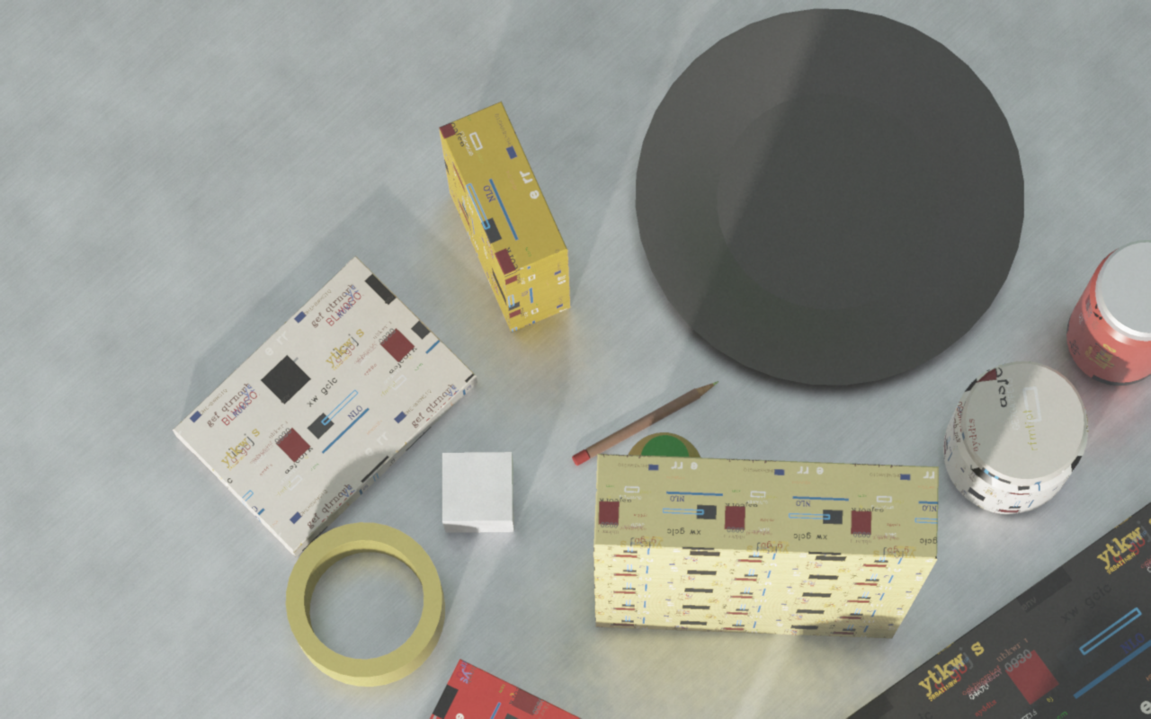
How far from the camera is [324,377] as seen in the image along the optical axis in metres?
2.381

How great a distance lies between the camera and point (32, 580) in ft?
7.805

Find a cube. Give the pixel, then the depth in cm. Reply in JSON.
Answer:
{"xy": [477, 492], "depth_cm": 234.4}

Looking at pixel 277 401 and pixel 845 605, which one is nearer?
pixel 845 605

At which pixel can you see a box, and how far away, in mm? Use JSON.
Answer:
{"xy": [506, 217], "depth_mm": 2259}

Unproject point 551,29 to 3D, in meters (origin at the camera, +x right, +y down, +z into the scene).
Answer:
(-0.016, -0.220, 2.453)

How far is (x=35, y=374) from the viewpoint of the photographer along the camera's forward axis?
2407mm

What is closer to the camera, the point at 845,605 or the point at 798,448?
the point at 845,605

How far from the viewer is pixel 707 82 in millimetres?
2428

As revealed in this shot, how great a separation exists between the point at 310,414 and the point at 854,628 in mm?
376

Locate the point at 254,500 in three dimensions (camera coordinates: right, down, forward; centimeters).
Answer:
(-20.6, 9.0, 236.4)

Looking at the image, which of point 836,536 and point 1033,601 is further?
point 1033,601

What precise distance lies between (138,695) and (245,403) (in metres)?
0.199

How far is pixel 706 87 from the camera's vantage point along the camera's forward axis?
95.59 inches

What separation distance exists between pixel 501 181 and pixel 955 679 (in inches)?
16.61

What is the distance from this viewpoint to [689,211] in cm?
241.6

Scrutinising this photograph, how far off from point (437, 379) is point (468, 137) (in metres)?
0.188

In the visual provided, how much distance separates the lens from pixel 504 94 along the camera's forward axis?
8.019 feet

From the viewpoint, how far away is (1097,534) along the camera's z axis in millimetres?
2379
